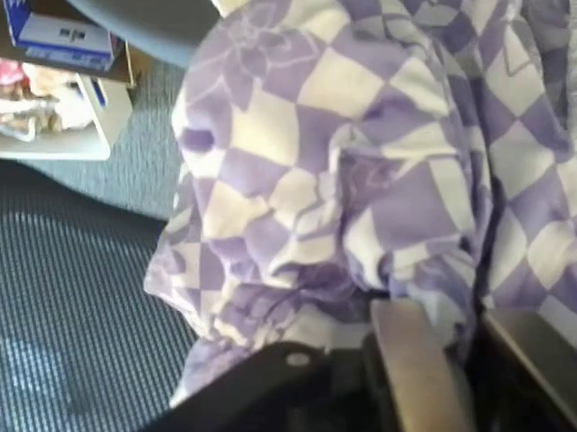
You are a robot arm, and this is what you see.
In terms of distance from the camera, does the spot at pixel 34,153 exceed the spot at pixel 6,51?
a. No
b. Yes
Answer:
b
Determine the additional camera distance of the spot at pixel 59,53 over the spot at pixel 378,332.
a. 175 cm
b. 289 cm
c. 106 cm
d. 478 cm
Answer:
c
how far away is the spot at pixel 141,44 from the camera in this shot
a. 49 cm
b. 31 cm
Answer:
a
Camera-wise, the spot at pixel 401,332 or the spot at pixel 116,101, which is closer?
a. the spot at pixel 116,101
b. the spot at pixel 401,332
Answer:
b
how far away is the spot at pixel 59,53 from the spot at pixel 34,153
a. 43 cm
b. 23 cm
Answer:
a
